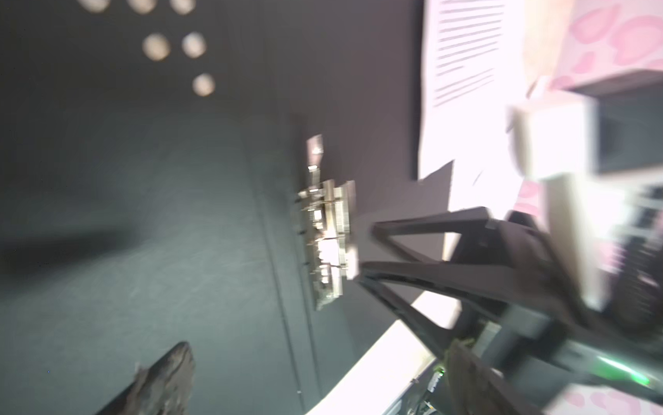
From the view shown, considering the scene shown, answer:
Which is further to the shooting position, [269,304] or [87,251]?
[269,304]

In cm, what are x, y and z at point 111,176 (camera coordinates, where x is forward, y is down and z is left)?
(10.0, -1.2, 8.9)

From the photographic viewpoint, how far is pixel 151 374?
0.07 meters

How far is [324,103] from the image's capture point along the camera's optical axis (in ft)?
0.54

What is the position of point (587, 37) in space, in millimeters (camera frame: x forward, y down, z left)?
(541, -311, -500)

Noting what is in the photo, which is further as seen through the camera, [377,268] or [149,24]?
[377,268]

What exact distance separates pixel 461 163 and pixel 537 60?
0.855 ft

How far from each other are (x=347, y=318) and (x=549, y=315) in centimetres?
16.8

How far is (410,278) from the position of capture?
145mm

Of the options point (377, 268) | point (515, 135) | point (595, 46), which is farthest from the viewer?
point (595, 46)

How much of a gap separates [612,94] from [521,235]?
8.3 centimetres

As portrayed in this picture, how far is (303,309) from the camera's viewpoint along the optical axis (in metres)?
0.20

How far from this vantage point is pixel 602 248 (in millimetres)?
125

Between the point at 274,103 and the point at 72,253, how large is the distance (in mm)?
109

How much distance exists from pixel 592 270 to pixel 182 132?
190 mm

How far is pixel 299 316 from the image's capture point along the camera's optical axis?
0.20 meters

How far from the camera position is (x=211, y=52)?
11.4 centimetres

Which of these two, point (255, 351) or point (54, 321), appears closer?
point (54, 321)

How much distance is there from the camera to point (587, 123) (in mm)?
101

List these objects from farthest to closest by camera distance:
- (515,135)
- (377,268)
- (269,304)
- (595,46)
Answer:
(595,46) → (269,304) → (377,268) → (515,135)

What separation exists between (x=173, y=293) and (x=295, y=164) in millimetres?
94

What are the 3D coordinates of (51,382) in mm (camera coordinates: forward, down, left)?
(102, 69, 118)

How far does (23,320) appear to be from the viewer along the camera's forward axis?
3.60 inches
